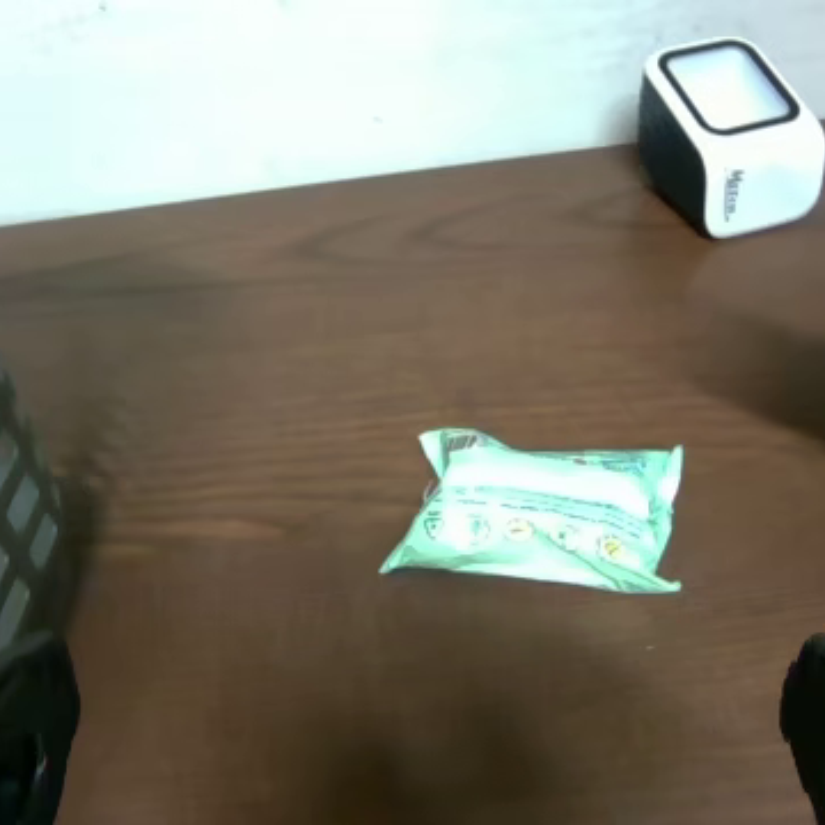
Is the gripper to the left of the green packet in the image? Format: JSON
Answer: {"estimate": true}
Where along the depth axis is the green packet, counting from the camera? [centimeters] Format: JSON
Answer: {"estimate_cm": 31.5}
